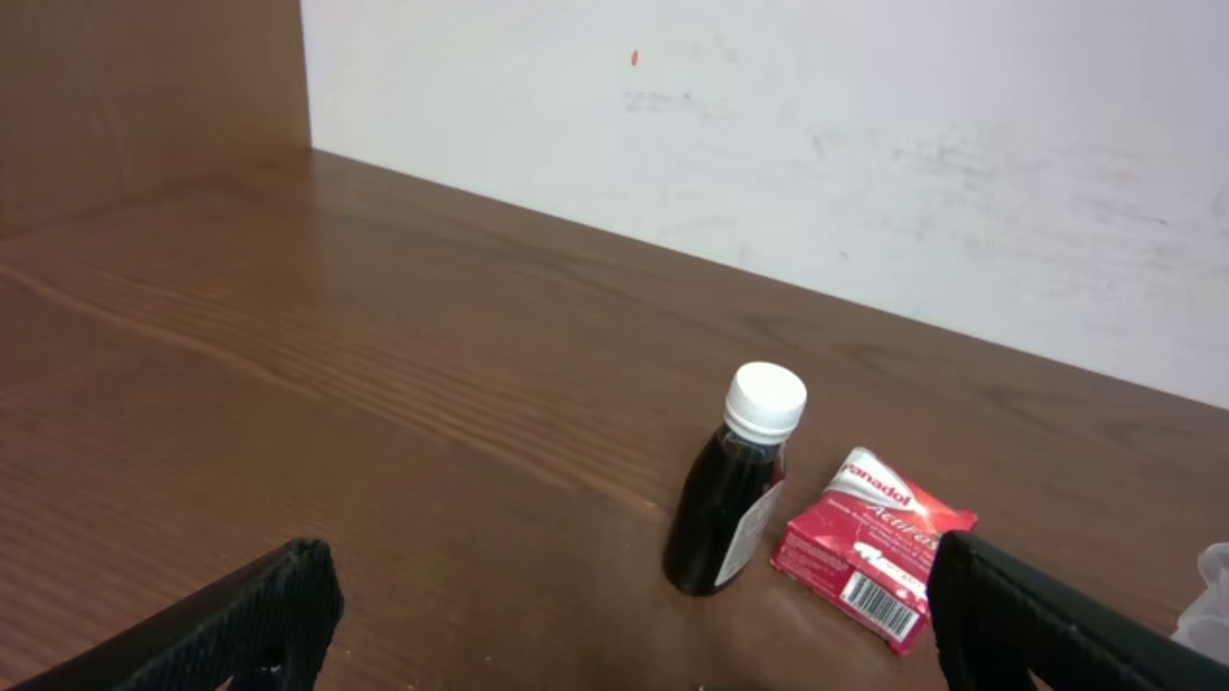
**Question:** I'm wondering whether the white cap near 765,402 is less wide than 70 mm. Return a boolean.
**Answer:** true

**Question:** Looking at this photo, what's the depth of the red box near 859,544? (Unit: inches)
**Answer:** 11.3 in

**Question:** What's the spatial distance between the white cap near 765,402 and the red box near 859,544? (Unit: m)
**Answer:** 0.102 m

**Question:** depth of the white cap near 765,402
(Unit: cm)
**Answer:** 24.0 cm

